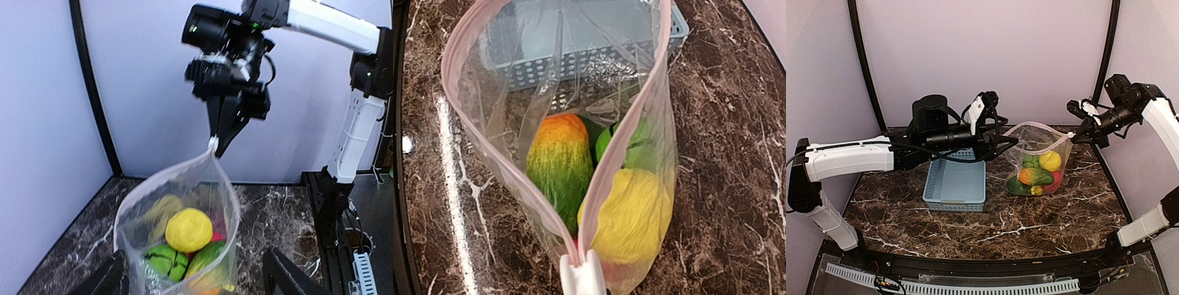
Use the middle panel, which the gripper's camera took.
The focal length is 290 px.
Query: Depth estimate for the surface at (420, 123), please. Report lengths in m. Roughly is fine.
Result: Approximately 0.41 meters
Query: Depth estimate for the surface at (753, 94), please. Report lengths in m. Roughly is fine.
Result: Approximately 0.47 meters
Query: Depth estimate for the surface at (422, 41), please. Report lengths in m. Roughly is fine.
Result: Approximately 0.46 meters
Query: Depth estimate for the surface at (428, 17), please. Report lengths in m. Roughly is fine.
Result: Approximately 0.48 meters
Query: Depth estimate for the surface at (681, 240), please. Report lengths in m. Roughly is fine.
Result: Approximately 0.38 meters
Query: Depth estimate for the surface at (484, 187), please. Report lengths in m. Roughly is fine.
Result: Approximately 0.38 meters
